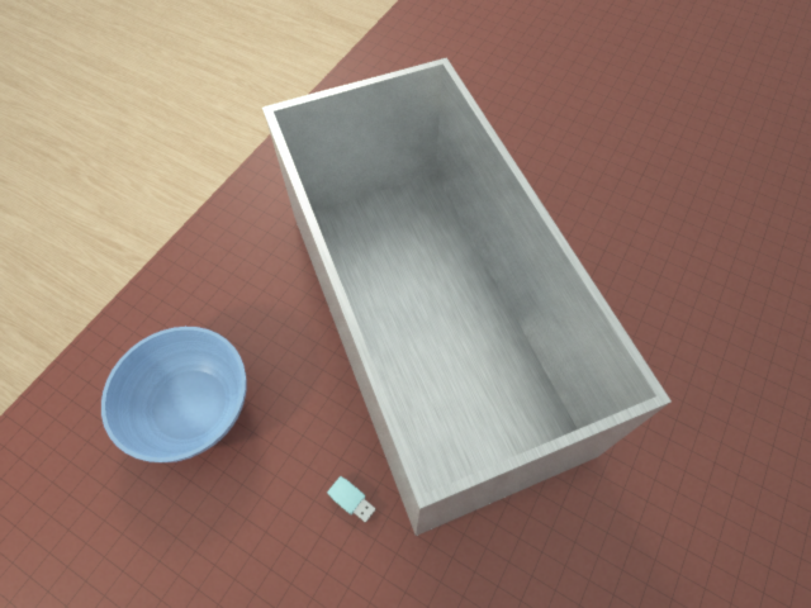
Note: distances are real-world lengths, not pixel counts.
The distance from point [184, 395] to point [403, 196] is 27.3 centimeters.
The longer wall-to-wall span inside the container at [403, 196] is 30.3 centimeters.
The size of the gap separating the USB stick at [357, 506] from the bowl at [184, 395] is 8.7 centimeters.
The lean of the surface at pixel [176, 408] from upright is 90°.
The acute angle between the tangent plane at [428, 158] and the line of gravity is 0°.
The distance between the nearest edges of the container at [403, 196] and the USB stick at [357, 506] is 2.1 centimeters.
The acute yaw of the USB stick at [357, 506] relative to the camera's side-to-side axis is 38°.
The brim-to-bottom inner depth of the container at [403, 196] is 13.1 centimeters.
